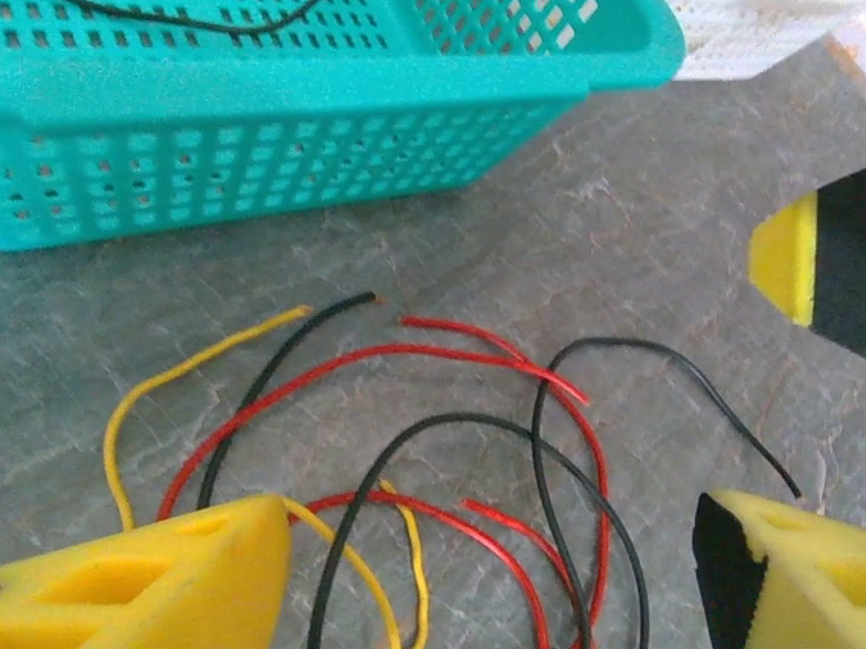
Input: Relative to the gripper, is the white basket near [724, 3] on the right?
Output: Yes.
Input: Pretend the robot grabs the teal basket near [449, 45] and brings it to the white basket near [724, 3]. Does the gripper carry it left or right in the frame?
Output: right
